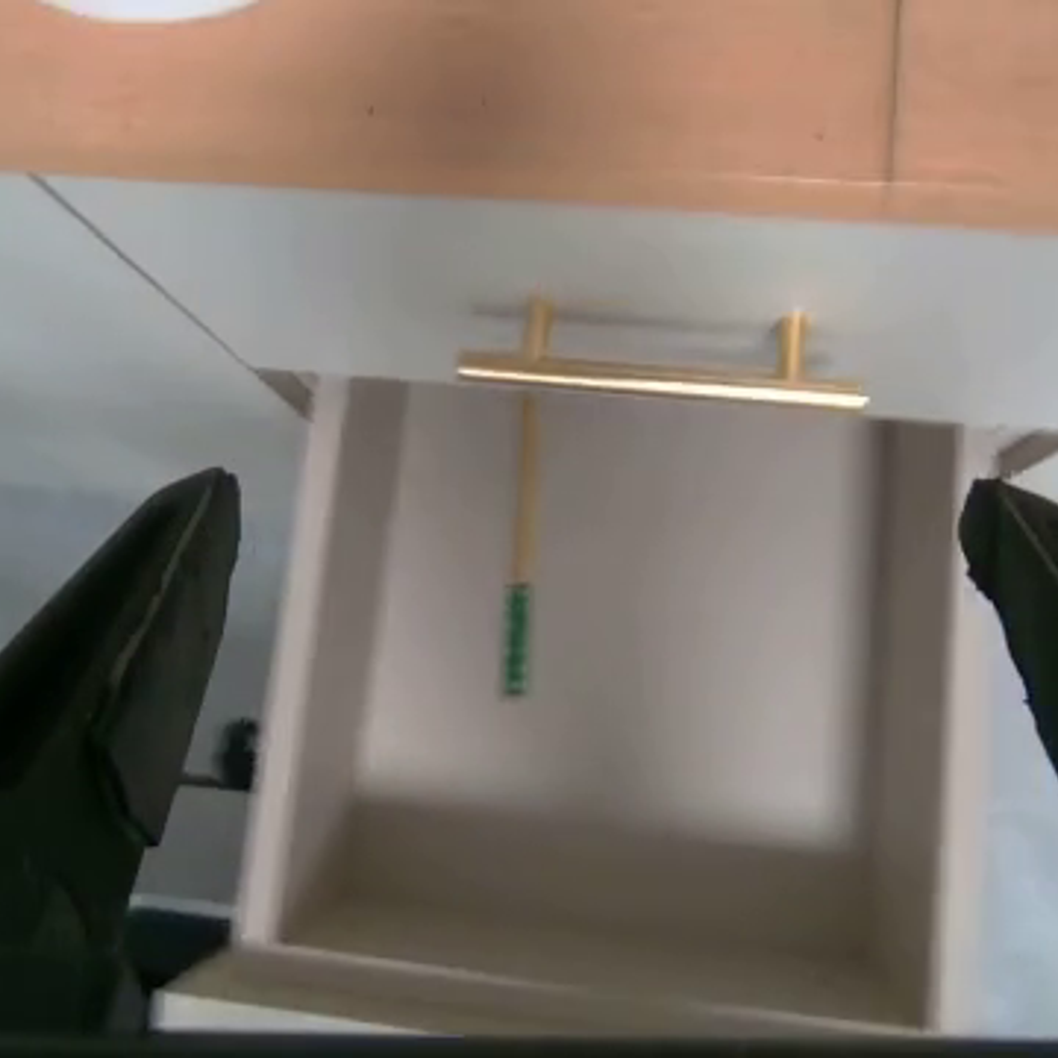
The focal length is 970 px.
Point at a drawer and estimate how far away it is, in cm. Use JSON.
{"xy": [648, 850], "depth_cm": 58.3}
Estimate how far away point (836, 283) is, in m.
0.297
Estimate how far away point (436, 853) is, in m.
0.594
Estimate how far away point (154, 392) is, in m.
0.494
